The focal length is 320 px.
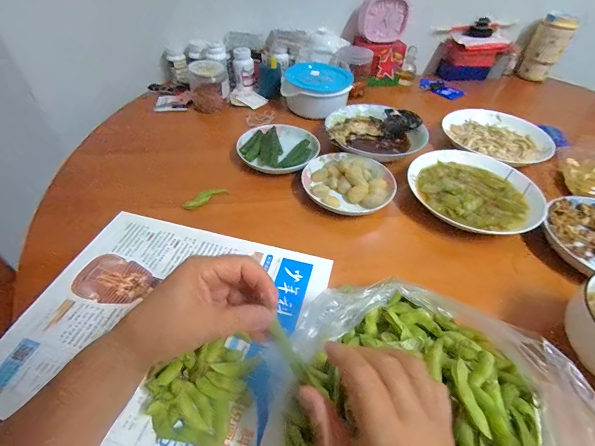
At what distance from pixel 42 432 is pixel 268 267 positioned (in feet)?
0.86

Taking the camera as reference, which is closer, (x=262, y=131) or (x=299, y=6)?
(x=262, y=131)

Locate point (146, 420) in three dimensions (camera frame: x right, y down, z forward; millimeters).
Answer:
(-145, 189, 300)

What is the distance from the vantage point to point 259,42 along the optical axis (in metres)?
0.81

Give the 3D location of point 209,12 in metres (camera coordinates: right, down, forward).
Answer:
(-0.227, -0.542, 0.811)

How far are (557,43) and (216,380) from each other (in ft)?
3.94

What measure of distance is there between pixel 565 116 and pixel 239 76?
0.99 meters

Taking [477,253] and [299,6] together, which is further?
[299,6]

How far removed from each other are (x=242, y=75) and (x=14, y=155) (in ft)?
1.74

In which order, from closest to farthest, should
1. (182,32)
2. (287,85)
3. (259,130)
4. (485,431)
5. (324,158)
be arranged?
1. (485,431)
2. (324,158)
3. (259,130)
4. (287,85)
5. (182,32)

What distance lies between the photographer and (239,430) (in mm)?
297

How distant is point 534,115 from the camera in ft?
3.38

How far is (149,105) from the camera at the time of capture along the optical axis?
75.2 centimetres

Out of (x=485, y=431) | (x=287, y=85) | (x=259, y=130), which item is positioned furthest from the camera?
(x=287, y=85)

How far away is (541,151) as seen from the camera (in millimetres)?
623

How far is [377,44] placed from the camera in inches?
33.26

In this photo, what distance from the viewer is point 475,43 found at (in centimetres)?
91.3

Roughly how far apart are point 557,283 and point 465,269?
4.21 inches

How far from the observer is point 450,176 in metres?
0.56

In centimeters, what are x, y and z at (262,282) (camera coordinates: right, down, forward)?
(-2.8, 4.8, 25.3)

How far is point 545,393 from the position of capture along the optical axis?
25.9 centimetres

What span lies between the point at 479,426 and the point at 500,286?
25.0 cm

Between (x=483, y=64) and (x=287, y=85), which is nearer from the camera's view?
(x=287, y=85)
